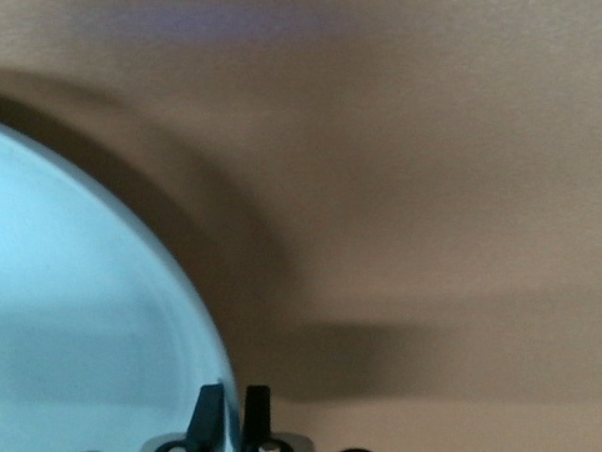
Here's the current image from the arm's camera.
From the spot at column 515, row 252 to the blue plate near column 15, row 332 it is 0.169 m.
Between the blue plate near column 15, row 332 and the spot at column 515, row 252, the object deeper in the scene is the blue plate near column 15, row 332.
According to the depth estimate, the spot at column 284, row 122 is 0.130 m from the camera.
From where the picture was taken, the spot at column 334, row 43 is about 0.121 m away.
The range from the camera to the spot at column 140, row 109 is 0.131 m.
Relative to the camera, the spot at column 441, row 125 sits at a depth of 0.127 m.
